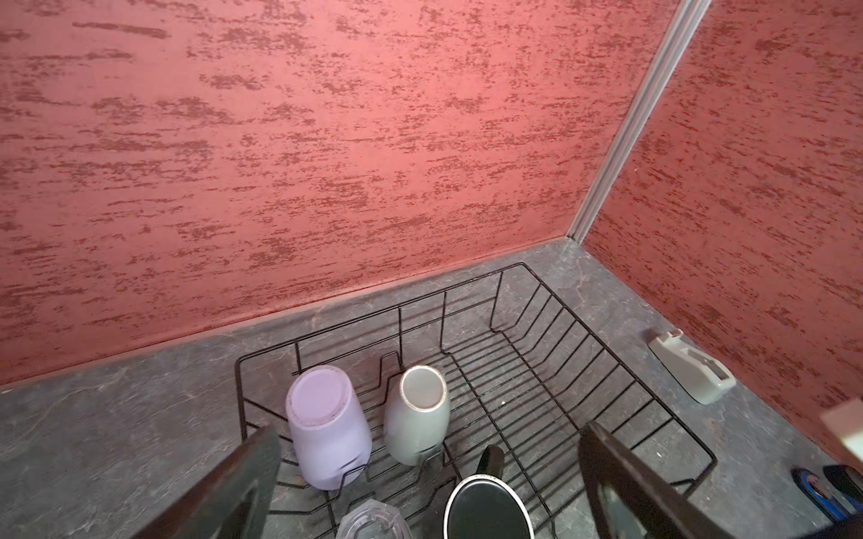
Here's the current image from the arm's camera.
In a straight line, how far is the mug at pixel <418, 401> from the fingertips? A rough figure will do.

10 inches

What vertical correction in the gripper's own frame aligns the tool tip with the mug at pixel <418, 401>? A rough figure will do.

down by 7 inches

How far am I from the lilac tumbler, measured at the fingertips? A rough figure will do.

8 inches

